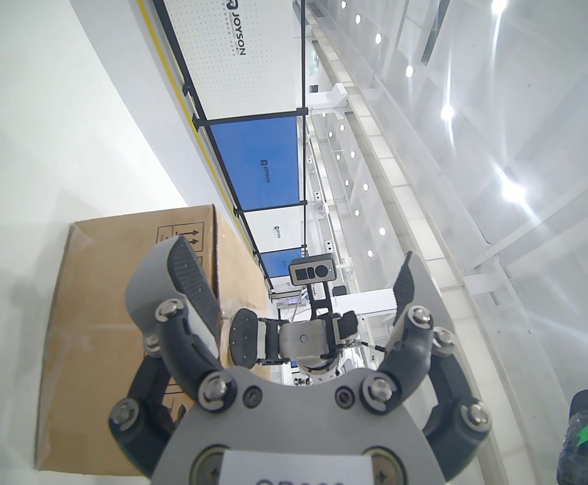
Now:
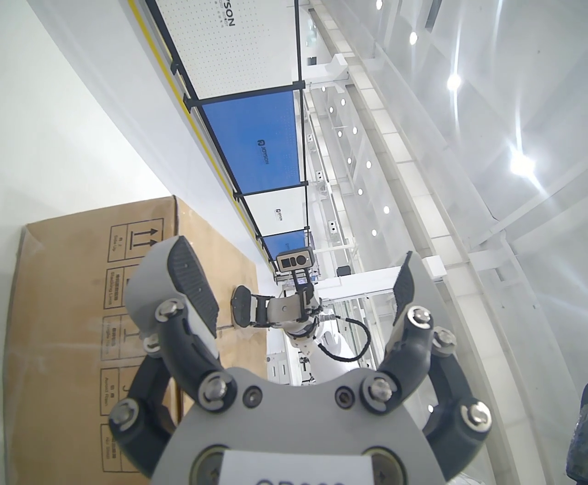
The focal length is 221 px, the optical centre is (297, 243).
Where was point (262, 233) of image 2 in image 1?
[260, 249]
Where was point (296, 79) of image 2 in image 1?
[299, 105]
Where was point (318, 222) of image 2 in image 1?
[315, 241]
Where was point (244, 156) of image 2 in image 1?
[246, 174]
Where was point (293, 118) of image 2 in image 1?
[295, 140]
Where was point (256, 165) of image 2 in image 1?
[258, 183]
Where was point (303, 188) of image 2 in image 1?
[302, 207]
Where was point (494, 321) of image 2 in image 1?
[490, 345]
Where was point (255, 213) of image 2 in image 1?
[254, 230]
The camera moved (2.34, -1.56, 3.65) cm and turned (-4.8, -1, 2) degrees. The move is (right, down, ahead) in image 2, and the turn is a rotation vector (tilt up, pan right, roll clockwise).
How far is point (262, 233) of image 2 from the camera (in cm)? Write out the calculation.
Match in image 1: (260, 249)
Lens distortion: small
Without the rotation = (260, 249) rotated by (4.8, 1, -2) degrees = (264, 232)
Parallax in x = 264 - 262 = 2 px, too small to triangulate
Depth by eye ≈ 469.0 cm
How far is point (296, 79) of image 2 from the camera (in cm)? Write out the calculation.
Match in image 1: (299, 105)
Lens distortion: small
Without the rotation = (299, 105) rotated by (4.8, 1, -2) degrees = (298, 78)
Parallax in x = 298 - 296 = 2 px, too small to triangulate
Depth by eye ≈ 209.0 cm
